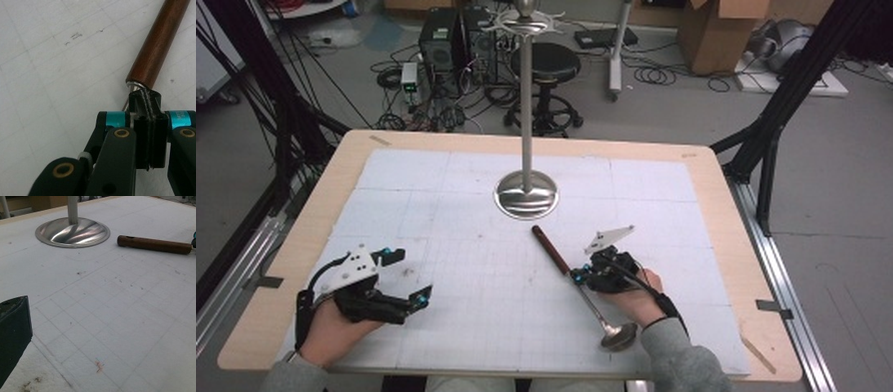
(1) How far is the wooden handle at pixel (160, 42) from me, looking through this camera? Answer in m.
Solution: 0.11 m.
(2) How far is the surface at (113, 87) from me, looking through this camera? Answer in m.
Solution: 0.12 m.
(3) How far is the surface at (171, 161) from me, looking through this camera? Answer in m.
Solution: 0.07 m.
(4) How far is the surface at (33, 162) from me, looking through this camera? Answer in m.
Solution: 0.11 m.
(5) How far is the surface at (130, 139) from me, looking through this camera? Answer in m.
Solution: 0.06 m.
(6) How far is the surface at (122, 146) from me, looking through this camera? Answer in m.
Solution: 0.06 m.
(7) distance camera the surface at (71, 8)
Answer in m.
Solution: 0.16 m.
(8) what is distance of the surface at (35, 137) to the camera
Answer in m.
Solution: 0.12 m.
